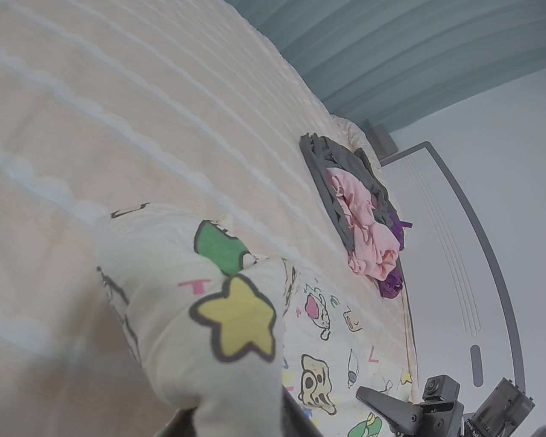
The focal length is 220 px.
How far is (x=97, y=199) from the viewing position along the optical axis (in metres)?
0.113

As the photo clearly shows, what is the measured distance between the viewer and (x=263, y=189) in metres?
0.275

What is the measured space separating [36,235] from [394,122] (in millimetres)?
2000

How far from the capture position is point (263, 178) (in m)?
0.287

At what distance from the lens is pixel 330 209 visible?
44.4 centimetres

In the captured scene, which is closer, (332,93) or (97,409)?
(97,409)

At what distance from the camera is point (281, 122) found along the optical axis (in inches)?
17.52

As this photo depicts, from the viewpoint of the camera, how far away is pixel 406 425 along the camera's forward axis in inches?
5.22

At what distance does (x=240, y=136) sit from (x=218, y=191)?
11.4cm

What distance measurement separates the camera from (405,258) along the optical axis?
1.005m

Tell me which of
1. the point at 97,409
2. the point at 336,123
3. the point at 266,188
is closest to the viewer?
the point at 97,409

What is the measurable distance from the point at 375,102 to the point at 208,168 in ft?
5.653

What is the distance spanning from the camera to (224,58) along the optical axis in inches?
15.15

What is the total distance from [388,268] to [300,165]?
1.079ft

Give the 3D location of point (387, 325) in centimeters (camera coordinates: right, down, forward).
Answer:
(34.4, 29.3, 56.4)

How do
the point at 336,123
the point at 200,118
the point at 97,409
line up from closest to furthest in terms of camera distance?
the point at 97,409 < the point at 200,118 < the point at 336,123

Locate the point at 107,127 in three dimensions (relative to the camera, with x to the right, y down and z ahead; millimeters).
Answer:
(-122, -76, 138)

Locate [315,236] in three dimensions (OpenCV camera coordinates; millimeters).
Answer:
(66, 27, 344)

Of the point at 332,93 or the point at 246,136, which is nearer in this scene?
the point at 246,136

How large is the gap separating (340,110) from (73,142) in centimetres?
175.6

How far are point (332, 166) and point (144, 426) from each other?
534 mm

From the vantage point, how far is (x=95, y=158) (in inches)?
4.77
